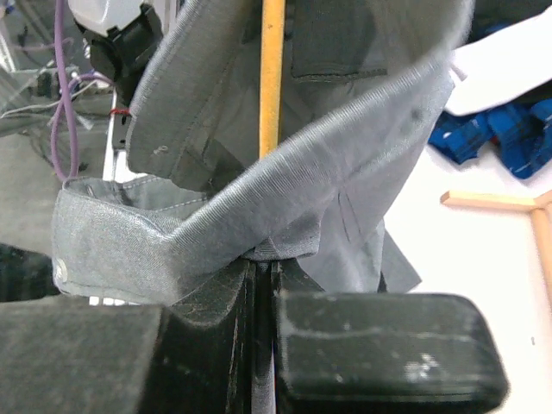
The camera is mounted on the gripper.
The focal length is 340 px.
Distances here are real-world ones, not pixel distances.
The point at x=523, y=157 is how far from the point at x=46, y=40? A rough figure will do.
About 113 cm
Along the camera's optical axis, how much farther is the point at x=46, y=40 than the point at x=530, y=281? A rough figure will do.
About 45 cm
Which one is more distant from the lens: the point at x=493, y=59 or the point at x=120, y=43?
The point at x=493, y=59
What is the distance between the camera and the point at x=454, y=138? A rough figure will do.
About 49 cm
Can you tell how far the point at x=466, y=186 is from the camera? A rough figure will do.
About 50 cm
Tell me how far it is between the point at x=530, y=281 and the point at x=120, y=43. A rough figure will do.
About 60 cm
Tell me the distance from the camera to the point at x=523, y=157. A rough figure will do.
About 50 cm
